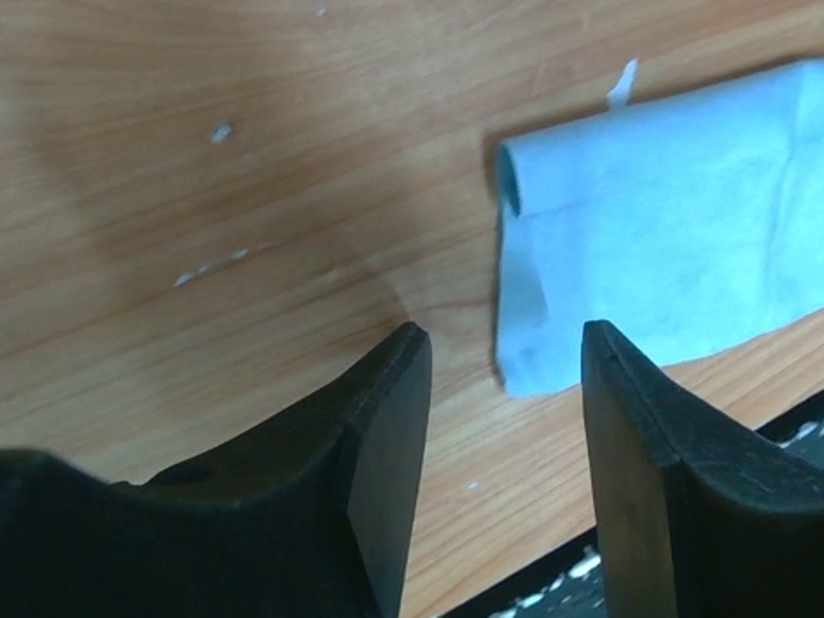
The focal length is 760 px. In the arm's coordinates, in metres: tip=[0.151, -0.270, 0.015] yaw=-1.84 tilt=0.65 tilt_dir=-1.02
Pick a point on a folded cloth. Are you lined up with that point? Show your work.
Folded cloth: at (746, 217)
Going straight down, the gripper lands at: (479, 308)
Gap right in the image ≈ 0.066 m
Gap up in the image ≈ 0.011 m
Image right, in the arm's axes = (cos(yaw), sin(yaw)) = (cos(-1.84), sin(-1.84)) = (-0.266, -0.964)
Image up, in the arm's axes = (-sin(yaw), cos(yaw)) = (0.964, -0.266)
Move = gap right · image right + gap up · image up = 0.066 · (-0.266, -0.964) + 0.011 · (0.964, -0.266) = (-0.007, -0.067) m
Goal = tip + move = (0.151, -0.270) + (-0.007, -0.067) = (0.144, -0.337) m
Length of the move = √((-0.007)² + (-0.067)²) = 0.067 m
Lined up (within 0.02 m)? 0.067 ≥ 0.02, so no
